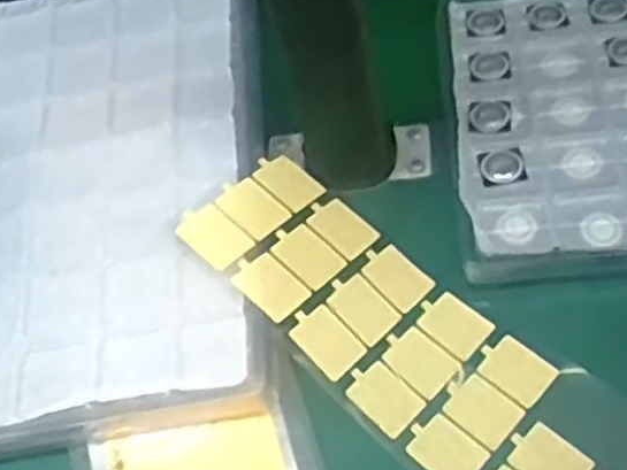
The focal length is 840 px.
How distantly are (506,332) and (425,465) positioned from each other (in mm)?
89

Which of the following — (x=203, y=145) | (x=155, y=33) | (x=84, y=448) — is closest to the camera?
(x=84, y=448)

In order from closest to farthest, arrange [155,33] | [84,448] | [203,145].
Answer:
[84,448] < [203,145] < [155,33]

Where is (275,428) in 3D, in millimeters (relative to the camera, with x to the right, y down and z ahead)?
(-18, 99, 423)

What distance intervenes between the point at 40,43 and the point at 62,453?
280 millimetres

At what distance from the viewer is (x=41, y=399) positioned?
1.441ft

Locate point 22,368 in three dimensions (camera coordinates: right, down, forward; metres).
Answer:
(-0.152, 0.072, 0.452)

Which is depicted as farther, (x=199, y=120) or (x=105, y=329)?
(x=199, y=120)

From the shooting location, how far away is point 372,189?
19.86 inches

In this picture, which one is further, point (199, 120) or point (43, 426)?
point (199, 120)

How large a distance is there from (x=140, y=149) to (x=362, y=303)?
0.164 meters

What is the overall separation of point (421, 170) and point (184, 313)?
16.5 cm

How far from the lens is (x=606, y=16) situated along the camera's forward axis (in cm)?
55.3

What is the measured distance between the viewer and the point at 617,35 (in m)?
0.539

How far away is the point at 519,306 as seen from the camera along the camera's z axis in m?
0.449

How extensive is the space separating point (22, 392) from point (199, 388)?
94 mm

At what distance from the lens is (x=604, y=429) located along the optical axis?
0.408 m

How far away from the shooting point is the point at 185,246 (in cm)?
46.1

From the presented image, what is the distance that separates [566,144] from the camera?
0.491m

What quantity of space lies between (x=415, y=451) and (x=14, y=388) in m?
0.211

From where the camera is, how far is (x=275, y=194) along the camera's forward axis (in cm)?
47.9

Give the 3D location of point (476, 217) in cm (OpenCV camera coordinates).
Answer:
(9.3, -0.9, 46.7)

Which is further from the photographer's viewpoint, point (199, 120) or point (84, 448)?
point (199, 120)
